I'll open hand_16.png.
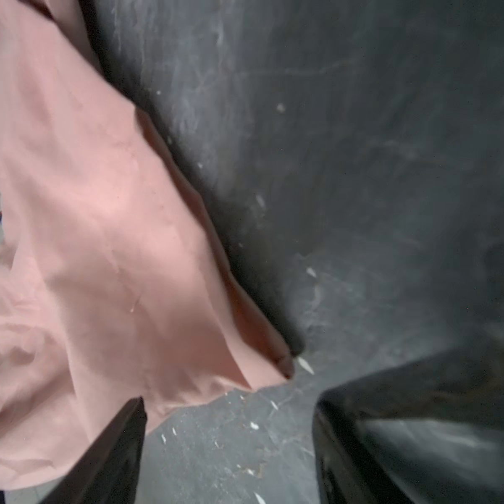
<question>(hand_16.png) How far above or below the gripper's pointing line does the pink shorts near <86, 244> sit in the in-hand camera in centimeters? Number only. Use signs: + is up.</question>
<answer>2.1</answer>
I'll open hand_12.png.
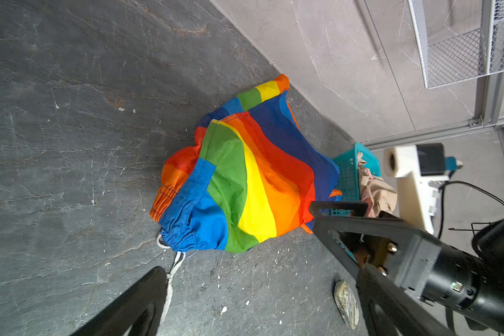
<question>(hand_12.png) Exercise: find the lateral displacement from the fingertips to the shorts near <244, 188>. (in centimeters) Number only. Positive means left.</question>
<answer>2.1</answer>
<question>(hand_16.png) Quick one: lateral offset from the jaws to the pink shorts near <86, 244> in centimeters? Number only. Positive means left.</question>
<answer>7.7</answer>
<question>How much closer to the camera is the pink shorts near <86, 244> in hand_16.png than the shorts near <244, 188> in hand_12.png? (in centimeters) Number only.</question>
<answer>8.4</answer>
